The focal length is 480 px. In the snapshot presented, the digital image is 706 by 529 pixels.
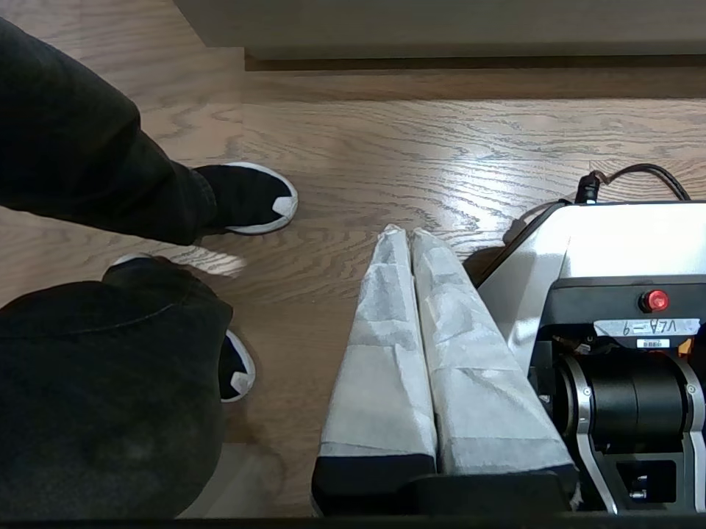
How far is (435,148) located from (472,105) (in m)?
0.102

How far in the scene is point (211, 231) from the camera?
860mm

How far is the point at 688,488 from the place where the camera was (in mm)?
585

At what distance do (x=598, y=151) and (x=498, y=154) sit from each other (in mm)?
176

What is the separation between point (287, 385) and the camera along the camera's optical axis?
843 mm

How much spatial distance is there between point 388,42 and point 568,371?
1.888 feet

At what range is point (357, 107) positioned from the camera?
86.2cm

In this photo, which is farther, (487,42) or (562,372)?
(487,42)

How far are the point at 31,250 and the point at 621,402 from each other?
3.267 ft

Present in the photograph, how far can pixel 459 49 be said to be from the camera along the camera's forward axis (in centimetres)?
80.3

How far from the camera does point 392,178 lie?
853 millimetres

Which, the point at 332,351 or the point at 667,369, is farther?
the point at 332,351

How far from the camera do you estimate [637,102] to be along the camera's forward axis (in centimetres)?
83.3

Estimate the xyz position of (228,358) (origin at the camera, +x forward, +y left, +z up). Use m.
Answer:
(0.775, 0.202, -0.154)

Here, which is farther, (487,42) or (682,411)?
(487,42)

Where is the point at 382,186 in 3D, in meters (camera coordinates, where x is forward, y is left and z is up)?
(0.853, -0.052, 0.138)

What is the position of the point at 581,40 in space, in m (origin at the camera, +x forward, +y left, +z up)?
(0.760, -0.369, 0.362)

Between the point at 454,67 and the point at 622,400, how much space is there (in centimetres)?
60.9

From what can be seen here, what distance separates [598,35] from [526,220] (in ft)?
1.023

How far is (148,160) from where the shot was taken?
51.6cm

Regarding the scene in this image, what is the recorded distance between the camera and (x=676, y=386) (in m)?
0.607
